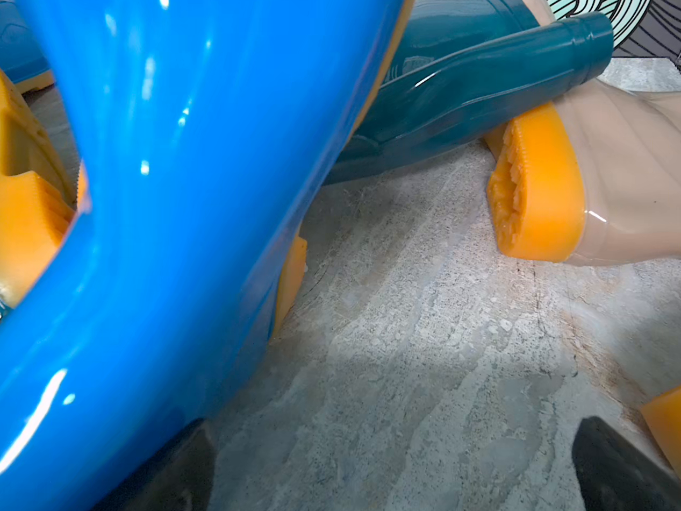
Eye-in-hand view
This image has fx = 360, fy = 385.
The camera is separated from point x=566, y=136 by 0.183 metres.
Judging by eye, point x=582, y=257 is 0.181 metres from the camera.
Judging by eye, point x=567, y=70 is 0.159 metres from the camera.
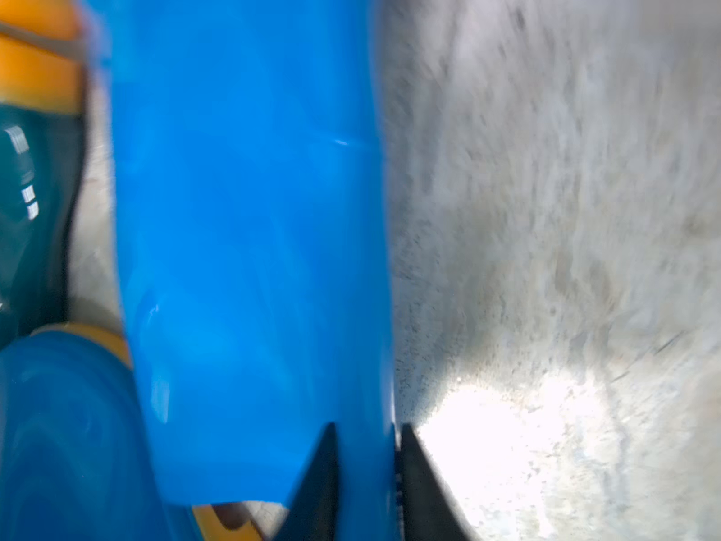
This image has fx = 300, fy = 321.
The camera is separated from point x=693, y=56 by 0.105 metres.
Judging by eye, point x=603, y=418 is 0.126 metres from the camera.
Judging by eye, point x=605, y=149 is 0.117 metres from the camera.
